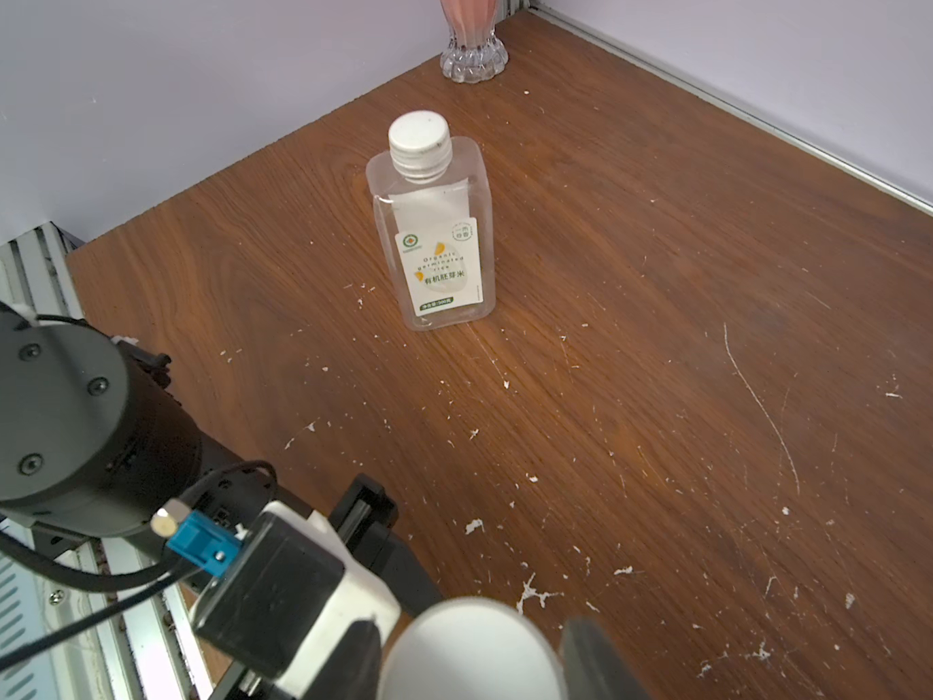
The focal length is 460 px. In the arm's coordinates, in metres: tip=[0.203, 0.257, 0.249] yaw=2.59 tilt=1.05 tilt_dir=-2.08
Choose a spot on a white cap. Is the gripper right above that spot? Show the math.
White cap: pixel (418, 132)
Spot straight below the gripper: (455, 644)
Error right in the picture: about -0.028 m
Error up in the picture: about 0.279 m
Picture right, in the arm's axes = (cos(yaw), sin(yaw)) = (cos(2.59), sin(2.59)) = (-0.852, 0.524)
Picture up, in the arm's axes = (-sin(yaw), cos(yaw)) = (-0.524, -0.852)
Move = error right * picture right + error up * picture up = -0.028 * (-0.852, 0.524) + 0.279 * (-0.524, -0.852) = (-0.122, -0.252) m
Goal = tip + move = (0.203, 0.257) + (-0.122, -0.252) = (0.081, 0.005) m
Distance to move = sqrt((-0.122)^2 + (-0.252)^2) = 0.280 m
Lined up (within 0.02 m)? 0.280 >= 0.02, so no
